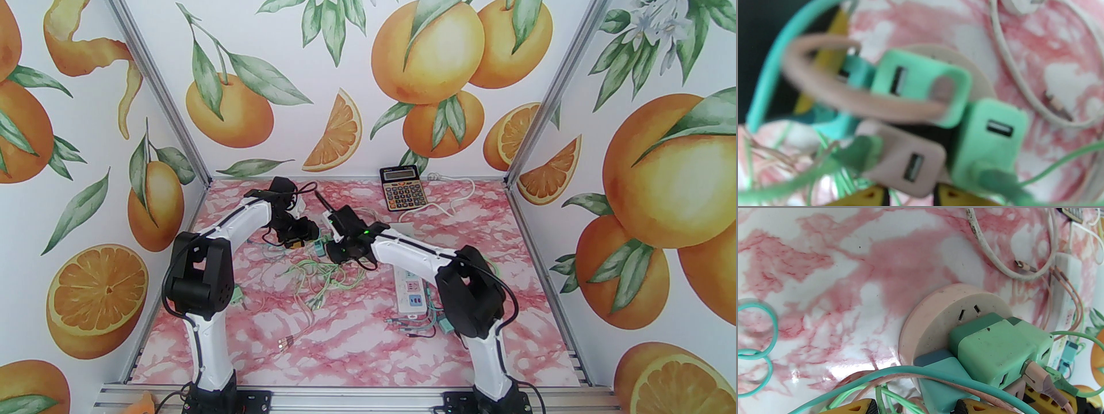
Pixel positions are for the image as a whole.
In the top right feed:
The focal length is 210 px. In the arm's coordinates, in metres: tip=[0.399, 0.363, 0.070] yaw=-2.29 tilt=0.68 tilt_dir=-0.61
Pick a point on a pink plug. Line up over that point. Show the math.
Pink plug: pixel (909, 165)
Where the gripper would land: (916, 196)
Offset right in the image: about -0.001 m
Offset up in the image: about 0.018 m
Image right, in the arm's axes = (cos(yaw), sin(yaw)) = (cos(-2.29), sin(-2.29)) = (-0.659, -0.752)
Image up, in the arm's axes = (-sin(yaw), cos(yaw)) = (0.752, -0.659)
Move = offset right * image right + offset up * image up = -0.001 * (-0.659, -0.752) + 0.018 * (0.752, -0.659) = (0.014, -0.011) m
Target = tip + move = (0.399, 0.363) + (0.014, -0.011) = (0.413, 0.352) m
Length of the move = sqrt(0.014^2 + (-0.011)^2) = 0.018 m
Lined up before the move (within 0.02 m)? 0.018 < 0.02, so yes
